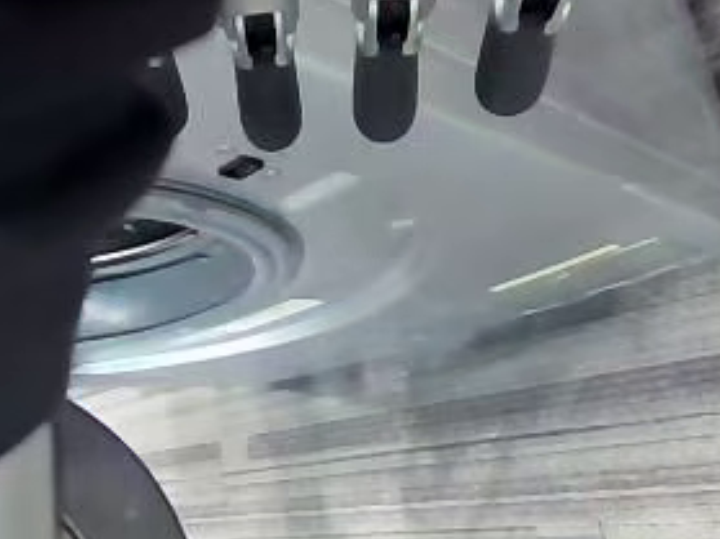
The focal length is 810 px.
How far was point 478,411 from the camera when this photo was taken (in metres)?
0.818

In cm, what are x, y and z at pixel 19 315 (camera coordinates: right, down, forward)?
(-2.7, 0.4, 6.2)

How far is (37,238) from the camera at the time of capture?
59 millimetres

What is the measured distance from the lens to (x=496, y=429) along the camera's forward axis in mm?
805

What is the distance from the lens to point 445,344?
84.6cm

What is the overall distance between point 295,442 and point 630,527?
0.371 meters

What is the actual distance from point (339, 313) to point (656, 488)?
307mm

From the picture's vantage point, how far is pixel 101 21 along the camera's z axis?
0.182 feet

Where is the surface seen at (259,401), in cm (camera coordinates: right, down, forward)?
(-12.2, 15.9, 97.9)

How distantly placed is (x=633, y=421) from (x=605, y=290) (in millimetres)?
114

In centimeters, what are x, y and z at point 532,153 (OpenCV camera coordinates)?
(8.7, -6.0, 43.3)

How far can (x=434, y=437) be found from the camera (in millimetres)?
845

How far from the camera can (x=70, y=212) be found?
2.38 inches

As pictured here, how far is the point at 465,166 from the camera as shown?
42.7 cm

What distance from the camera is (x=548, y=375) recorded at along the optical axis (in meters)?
0.778
